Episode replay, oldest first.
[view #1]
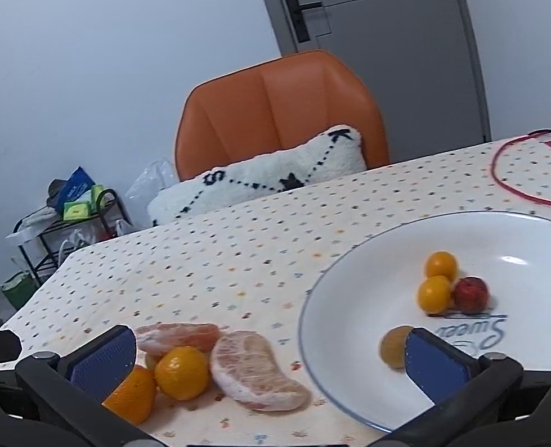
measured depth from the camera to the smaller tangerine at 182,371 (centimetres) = 25.6
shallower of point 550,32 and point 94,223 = point 550,32
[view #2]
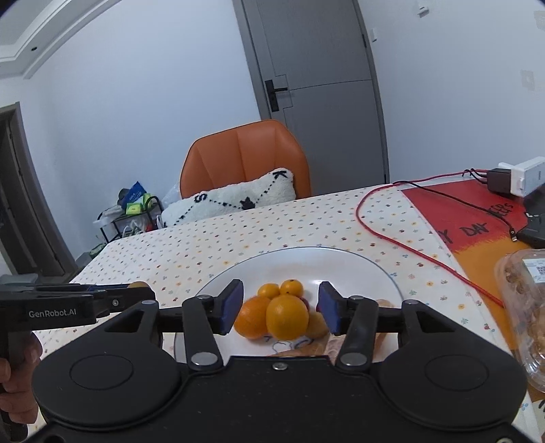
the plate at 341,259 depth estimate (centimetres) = 26.7
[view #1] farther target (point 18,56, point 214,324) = point 18,56
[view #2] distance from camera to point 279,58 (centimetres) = 149.5
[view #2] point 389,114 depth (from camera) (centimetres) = 151.6
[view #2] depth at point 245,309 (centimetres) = 22.4
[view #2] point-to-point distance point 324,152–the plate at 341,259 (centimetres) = 166.2
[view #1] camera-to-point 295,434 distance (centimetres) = 22.0
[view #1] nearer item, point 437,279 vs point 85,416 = point 85,416
